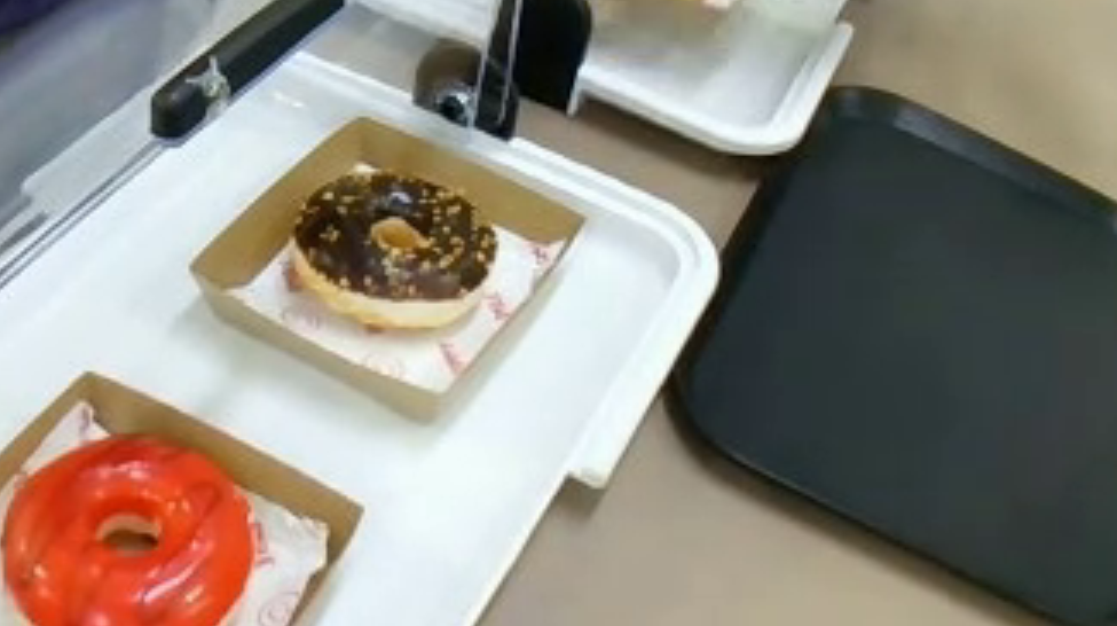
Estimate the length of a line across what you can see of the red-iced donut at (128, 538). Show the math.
Actual size ≈ 9.0 cm
Edge pixels: (5, 550), (252, 550)
Size in pixels = 252 − 5 = 247 px
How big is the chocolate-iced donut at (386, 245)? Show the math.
Actual size ≈ 9.0 cm
Edge pixels: (297, 218), (486, 282)
Size in pixels = √((486 − 297)² + (282 − 218)²) = 200 px
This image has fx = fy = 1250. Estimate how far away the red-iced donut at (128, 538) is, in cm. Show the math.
Depth = focal length × actual size / size in pixels = 1250 × 9.0 / 247 = 45.5 cm
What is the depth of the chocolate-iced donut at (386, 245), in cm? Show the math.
Depth = focal length × actual size / size in pixels = 1250 × 9.0 / 200 = 56.2 cm
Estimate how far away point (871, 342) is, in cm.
60.0
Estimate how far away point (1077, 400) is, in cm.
58.8
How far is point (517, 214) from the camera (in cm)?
60.7
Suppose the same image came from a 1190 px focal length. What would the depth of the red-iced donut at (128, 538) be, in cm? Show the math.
Depth = focal length × actual size / size in pixels = 1190 × 9.0 / 247 = 43.4 cm
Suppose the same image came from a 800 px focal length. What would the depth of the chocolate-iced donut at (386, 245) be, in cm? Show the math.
Depth = focal length × actual size / size in pixels = 800 × 9.0 / 200 = 36.0 cm
